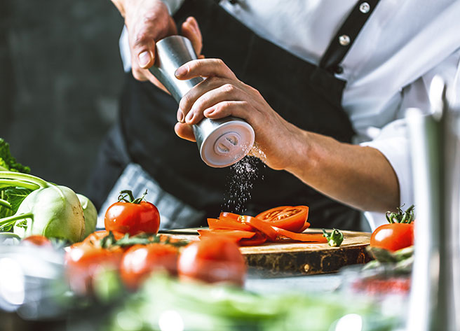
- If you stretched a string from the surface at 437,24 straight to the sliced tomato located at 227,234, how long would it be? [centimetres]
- ~46.7 centimeters
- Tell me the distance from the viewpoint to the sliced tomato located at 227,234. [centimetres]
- ~87.4 centimeters
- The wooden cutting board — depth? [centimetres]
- ~83.3 centimeters
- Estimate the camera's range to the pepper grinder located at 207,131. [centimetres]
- ~85.6 centimeters
